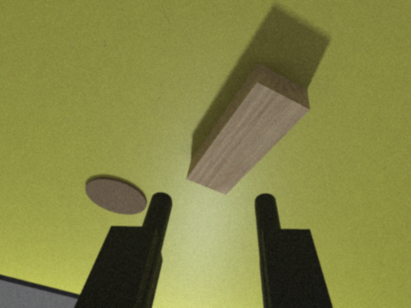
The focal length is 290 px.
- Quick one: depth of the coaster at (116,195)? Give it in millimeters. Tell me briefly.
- It's 442 millimetres away.
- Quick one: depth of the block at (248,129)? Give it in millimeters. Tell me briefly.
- It's 271 millimetres away.
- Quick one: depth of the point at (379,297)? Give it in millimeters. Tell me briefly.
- It's 593 millimetres away.
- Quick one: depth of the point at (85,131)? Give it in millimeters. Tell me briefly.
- It's 353 millimetres away.
